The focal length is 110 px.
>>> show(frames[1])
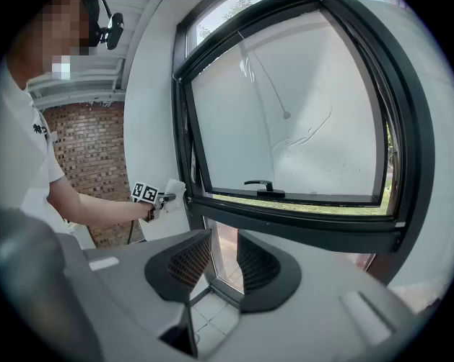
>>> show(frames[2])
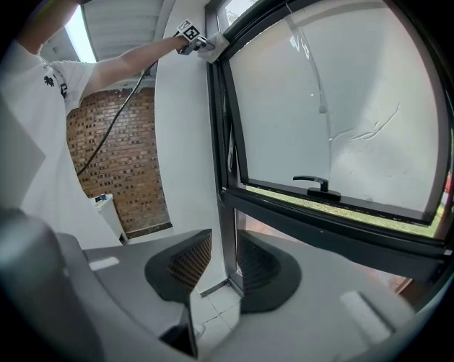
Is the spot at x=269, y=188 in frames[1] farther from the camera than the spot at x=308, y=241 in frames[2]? yes
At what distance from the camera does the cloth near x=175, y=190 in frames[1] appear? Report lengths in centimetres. 50.8 centimeters
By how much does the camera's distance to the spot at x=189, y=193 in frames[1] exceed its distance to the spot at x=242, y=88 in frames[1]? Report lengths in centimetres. 21.5 centimeters
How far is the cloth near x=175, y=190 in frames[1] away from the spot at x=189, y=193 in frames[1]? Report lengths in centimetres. 10.1 centimeters
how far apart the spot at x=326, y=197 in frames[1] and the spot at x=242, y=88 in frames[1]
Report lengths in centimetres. 55.1 centimeters
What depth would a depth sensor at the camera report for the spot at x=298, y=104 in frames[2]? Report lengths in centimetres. 27.7 centimeters
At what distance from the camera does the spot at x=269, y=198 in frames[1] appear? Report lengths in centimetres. 41.5 centimeters
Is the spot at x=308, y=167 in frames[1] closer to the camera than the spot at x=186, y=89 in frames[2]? yes
